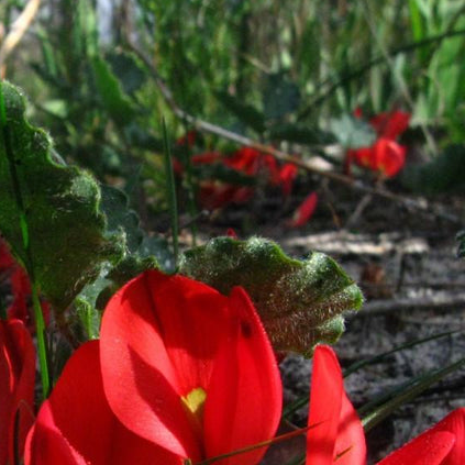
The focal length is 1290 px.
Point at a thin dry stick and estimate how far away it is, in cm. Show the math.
Position in the image: (284, 155)
Edge pixels: (129, 43), (455, 221)
Size in the image = sqrt((455 - 129)**2 + (221 - 43)**2) = 371 px
Physical size ~ 8.1 cm
Depth = focal length * physical size / size in the image = 1290 * 8.1 / 371 = 28.2 cm
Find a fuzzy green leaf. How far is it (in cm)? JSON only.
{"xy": [22, 176], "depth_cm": 14.2}
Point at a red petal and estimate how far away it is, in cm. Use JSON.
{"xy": [117, 453], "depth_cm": 14.1}
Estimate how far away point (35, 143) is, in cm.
13.9
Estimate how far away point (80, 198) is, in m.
0.14
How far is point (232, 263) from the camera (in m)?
0.15
